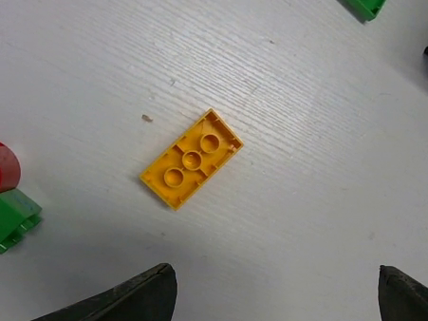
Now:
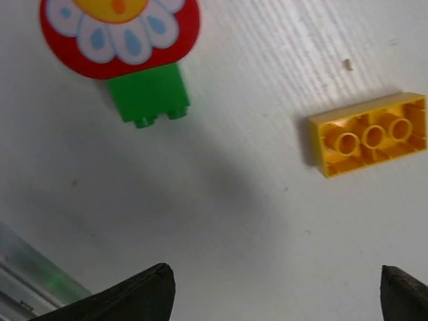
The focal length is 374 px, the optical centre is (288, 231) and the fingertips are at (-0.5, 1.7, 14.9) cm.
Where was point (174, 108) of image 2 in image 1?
[14, 227]
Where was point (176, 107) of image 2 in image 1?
[17, 225]
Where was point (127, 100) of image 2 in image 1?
out of view
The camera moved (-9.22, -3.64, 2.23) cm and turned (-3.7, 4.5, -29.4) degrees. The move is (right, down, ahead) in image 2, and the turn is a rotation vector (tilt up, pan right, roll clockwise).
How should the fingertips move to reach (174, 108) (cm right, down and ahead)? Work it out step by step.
In image 1: (14, 227)
Lens distortion: small
With the camera's turn undone = (14, 227) rotated by (3.7, -4.5, 29.4) degrees = (10, 50)
Shift in x = 10 - 174 = -164 px
Pixels from centre = 10 - 288 = -278 px
Depth = (focal length * move right - pixels from centre * move ahead) / shift = (374 * (-9.22) - (-278) * 2.23) / (-164) = (-3448.28 - (-619.94)) / (-164) = -2828.34 / (-164) = 17.2 cm
Right of the camera = (x - centre x) * depth / focal length = (174 - 288) * 17.2 / 374 = -5.2 cm
Down from the camera = (y - centre y) * depth / focal length = (108 - 231) * 17.2 / 374 = -5.7 cm
From the fingertips = (right, down, depth) - fingertips = (-5.2, -5.7, 17.2) - (-0.5, 1.7, 14.9) = (-4.7, -7.4, 2.3) cm
Would the fingertips close on that exact spot? no
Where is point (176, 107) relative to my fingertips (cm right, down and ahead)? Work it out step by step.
In image 1: (17, 225)
Lens distortion: small
With the camera's turn undone = (17, 225) rotated by (3.7, -4.5, 29.4) degrees = (14, 50)
Shift in x = 14 - 176 = -162 px
Pixels from centre = 14 - 288 = -274 px
Depth = (focal length * move right - pixels from centre * move ahead) / shift = (374 * (-9.22) - (-274) * 2.23) / (-162) = (-3448.28 - (-611.02)) / (-162) = -2837.26 / (-162) = 17.5 cm
Right of the camera = (x - centre x) * depth / focal length = (176 - 288) * 17.5 / 374 = -5.2 cm
Down from the camera = (y - centre y) * depth / focal length = (107 - 231) * 17.5 / 374 = -5.8 cm
From the fingertips = (right, down, depth) - fingertips = (-5.2, -5.8, 17.5) - (-0.5, 1.7, 14.9) = (-4.7, -7.5, 2.6) cm
Would the fingertips close on that exact spot? no
